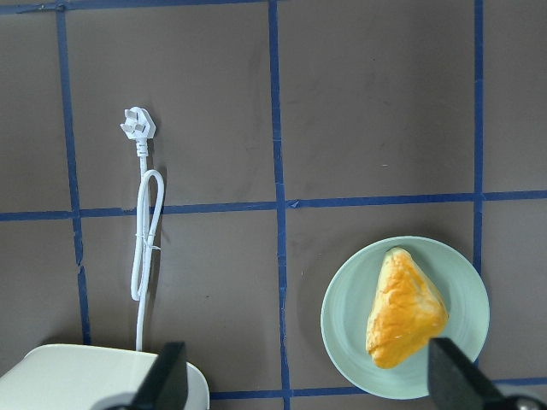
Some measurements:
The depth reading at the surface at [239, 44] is 451 mm.
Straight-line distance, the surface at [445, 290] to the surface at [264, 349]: 232 mm.
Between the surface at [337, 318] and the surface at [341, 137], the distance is 217 mm.
